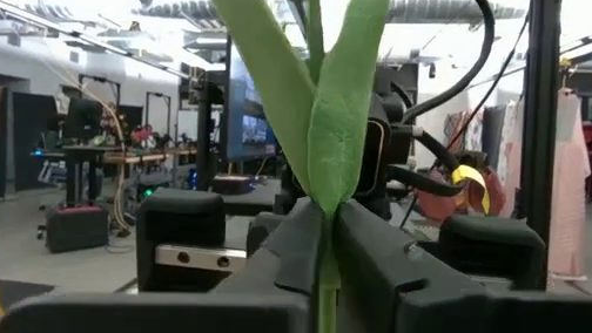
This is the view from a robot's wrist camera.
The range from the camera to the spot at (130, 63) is 560 centimeters.
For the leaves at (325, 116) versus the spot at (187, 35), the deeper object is the spot at (187, 35).
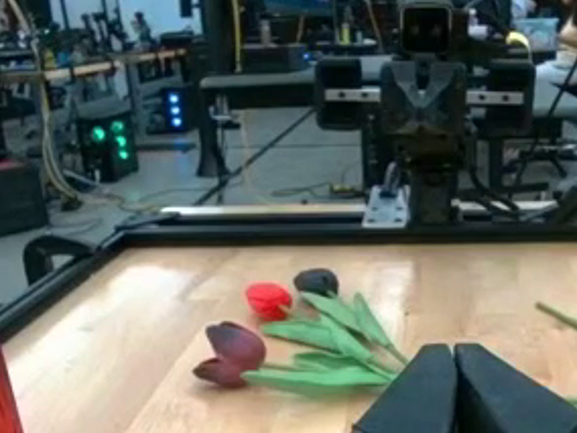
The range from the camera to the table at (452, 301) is 58 centimeters.
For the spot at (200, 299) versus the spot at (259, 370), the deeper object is the spot at (200, 299).
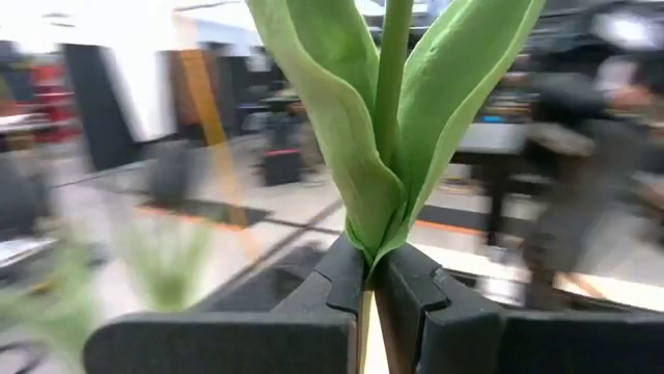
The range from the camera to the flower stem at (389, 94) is 8 centimeters.
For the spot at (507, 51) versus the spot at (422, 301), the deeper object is the spot at (507, 51).
